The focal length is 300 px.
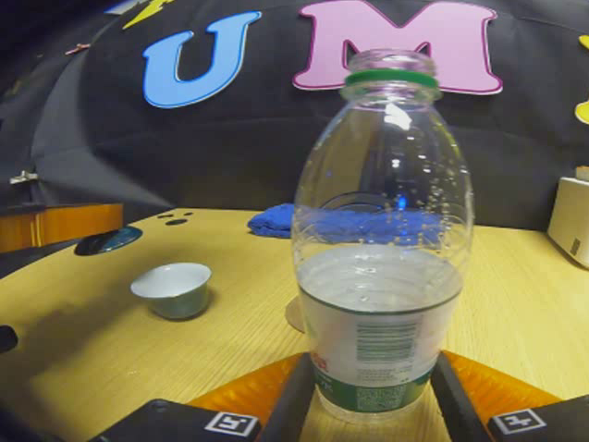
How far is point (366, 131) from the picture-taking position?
0.293 feet

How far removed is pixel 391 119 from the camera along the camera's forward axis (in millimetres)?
88

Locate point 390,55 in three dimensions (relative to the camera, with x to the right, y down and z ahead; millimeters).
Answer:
(29, -68, 90)

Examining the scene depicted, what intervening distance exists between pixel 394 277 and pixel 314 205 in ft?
0.12

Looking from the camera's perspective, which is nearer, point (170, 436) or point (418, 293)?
point (170, 436)

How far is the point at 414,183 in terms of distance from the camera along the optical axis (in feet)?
0.28

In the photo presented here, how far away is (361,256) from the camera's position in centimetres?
8.9

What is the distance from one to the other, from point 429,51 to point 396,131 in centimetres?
57.5

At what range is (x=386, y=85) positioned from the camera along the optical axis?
90 mm

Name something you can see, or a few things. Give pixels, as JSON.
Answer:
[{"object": "lid", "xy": [108, 240]}, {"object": "uncovered pale teacup", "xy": [173, 288]}, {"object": "coaster", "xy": [291, 313]}]

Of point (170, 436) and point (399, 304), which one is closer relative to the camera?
point (170, 436)

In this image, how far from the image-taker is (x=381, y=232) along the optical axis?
0.284 ft

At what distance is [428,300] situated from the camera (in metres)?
0.09

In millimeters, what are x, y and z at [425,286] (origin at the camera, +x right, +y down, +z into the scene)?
(41, 23, 87)

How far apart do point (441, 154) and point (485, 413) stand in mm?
98

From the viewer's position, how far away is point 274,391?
0.10 metres

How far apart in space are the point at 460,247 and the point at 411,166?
1.37 inches
